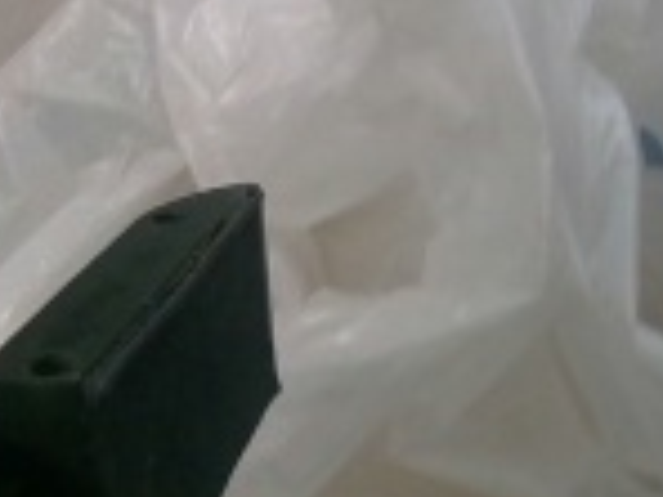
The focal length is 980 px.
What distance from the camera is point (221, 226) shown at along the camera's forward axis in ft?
0.31

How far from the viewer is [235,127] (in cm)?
21.5

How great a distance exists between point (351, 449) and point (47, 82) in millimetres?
121

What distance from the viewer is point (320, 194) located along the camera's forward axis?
20.7cm

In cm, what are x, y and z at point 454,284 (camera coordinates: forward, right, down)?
(14.9, 1.9, 0.5)

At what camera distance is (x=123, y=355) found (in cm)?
7.5

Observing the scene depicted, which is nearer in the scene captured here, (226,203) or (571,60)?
(226,203)

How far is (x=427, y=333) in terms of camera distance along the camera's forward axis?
5.73 inches

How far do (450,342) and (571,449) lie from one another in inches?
1.25

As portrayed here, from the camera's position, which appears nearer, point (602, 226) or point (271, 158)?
point (602, 226)

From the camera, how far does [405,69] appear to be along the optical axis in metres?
0.16

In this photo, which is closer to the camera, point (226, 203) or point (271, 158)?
point (226, 203)

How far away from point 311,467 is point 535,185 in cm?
5.3

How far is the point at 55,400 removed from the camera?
71 mm

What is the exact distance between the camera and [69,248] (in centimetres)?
21.5

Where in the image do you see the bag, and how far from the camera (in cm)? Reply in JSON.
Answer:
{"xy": [584, 154], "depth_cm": 13.5}

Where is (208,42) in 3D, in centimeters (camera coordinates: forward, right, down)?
(23.2, -2.7, -4.8)

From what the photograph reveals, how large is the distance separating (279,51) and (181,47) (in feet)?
0.10
